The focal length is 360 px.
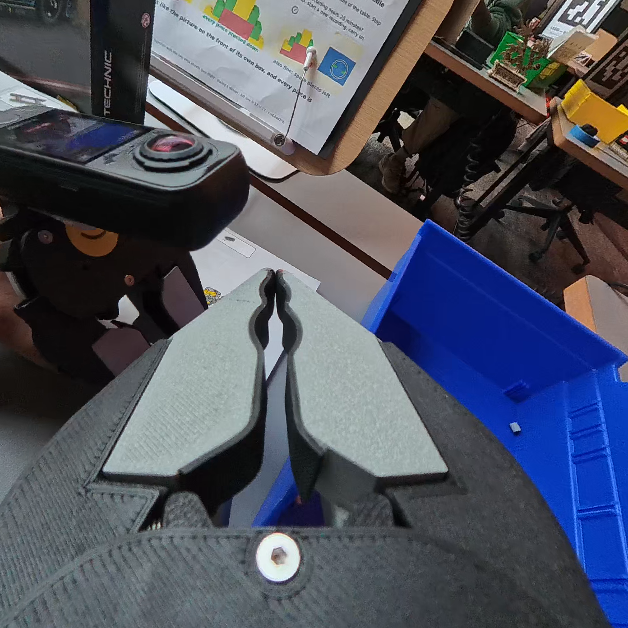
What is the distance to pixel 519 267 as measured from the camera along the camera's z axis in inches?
89.40

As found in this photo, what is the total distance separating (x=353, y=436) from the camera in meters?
0.07

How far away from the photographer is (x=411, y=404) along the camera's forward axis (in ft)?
0.27

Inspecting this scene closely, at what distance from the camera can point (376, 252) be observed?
466mm

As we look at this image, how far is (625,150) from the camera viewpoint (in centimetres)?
150.5

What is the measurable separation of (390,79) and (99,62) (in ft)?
0.91

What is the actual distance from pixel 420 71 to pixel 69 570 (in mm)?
1747

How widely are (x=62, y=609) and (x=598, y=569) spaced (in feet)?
1.05

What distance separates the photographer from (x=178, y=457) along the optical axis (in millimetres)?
65

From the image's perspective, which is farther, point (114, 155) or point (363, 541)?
point (114, 155)

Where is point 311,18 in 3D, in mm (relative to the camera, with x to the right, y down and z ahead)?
(-4, -293, 357)

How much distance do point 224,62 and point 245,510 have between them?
0.41 m

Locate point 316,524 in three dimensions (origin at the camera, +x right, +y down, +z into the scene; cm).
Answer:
(0.0, 13.7, 24.1)

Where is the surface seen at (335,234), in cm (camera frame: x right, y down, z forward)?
(2.4, -9.8, 45.2)

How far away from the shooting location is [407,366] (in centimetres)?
9.2

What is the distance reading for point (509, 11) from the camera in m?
1.50

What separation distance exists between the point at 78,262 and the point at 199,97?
11.91 inches

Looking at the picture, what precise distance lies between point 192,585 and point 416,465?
4.2 cm

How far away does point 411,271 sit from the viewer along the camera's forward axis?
0.37 meters
